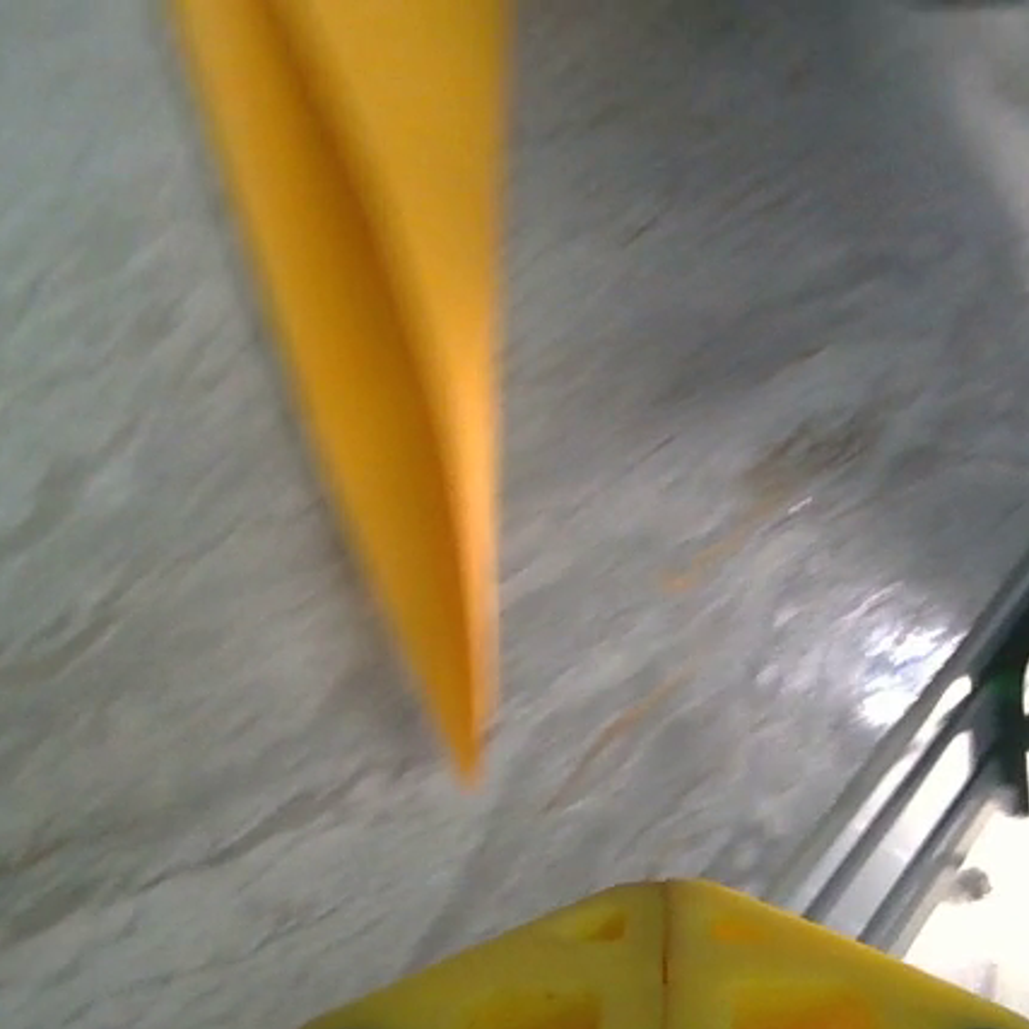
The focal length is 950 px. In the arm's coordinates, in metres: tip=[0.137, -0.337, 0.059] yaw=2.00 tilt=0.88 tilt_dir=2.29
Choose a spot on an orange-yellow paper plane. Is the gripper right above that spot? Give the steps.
Orange-yellow paper plane: at (353, 109)
Going straight down, the gripper lands at: (383, 794)
Gap right in the image ≈ 0.000 m
Gap up in the image ≈ 0.082 m
Image right, in the arm's axes = (cos(yaw), sin(yaw)) = (cos(2.00), sin(2.00)) = (-0.416, 0.909)
Image up, in the arm's axes = (-sin(yaw), cos(yaw)) = (-0.909, -0.416)
Move = gap right · image right + gap up · image up = 0.000 · (-0.416, 0.909) + 0.082 · (-0.909, -0.416) = (-0.075, -0.034) m
Goal = tip + move = (0.137, -0.337) + (-0.075, -0.034) = (0.062, -0.371) m
Length of the move = √((-0.075)² + (-0.034)²) = 0.082 m
Lined up (within 0.02 m)? 0.082 ≥ 0.02, so no
